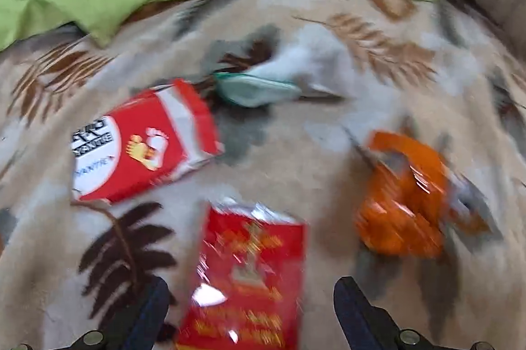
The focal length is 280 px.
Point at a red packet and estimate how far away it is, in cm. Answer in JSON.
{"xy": [242, 317], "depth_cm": 11.9}
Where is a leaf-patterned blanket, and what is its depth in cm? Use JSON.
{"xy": [476, 101], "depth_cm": 21.7}
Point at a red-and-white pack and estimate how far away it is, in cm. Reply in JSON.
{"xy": [161, 135], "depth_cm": 15.3}
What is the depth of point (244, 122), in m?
0.189
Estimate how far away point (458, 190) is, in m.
0.121
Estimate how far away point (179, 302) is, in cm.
13.7
